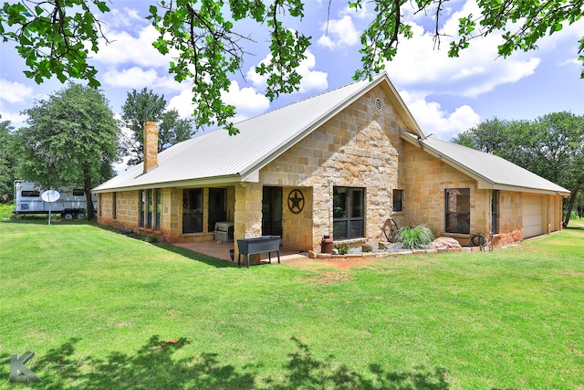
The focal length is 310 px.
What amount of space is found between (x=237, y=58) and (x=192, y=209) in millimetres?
9778

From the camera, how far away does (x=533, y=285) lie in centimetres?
685

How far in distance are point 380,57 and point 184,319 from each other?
5.04 m

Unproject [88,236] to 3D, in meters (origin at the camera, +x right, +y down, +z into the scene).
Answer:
(-10.02, 2.02, 15.19)

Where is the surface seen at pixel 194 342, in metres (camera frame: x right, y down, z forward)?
(-1.27, 1.92, 4.04)

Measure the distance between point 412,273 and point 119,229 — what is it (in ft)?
54.6

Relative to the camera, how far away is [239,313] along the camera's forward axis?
5.04 meters

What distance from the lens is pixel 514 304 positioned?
18.2 ft

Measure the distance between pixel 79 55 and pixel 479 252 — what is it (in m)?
12.5

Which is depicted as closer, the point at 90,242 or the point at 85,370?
the point at 85,370

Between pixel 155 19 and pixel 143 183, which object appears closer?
pixel 155 19

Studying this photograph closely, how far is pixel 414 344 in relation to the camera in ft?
13.1

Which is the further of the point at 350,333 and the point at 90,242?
the point at 90,242

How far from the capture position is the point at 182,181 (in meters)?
10.6

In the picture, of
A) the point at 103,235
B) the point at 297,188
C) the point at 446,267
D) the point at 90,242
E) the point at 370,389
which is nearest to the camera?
the point at 370,389

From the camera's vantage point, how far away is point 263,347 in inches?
154

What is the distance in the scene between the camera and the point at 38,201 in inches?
1040

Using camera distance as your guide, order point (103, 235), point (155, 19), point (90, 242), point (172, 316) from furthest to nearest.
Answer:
point (103, 235)
point (90, 242)
point (172, 316)
point (155, 19)

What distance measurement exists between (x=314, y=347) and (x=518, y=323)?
326 cm

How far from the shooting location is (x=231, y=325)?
4566mm

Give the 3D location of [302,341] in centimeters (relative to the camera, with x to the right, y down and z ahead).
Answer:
(14, 193, 409)

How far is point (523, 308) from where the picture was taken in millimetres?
5363

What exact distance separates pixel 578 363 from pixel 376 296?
115 inches
